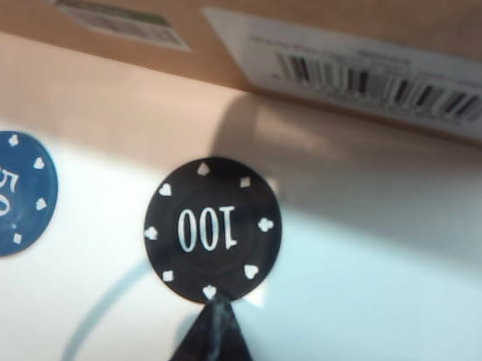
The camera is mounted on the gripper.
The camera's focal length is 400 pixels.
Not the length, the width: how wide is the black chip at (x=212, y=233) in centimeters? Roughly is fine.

Approximately 4 cm.

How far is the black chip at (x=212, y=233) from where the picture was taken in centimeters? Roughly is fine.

Approximately 11 cm.

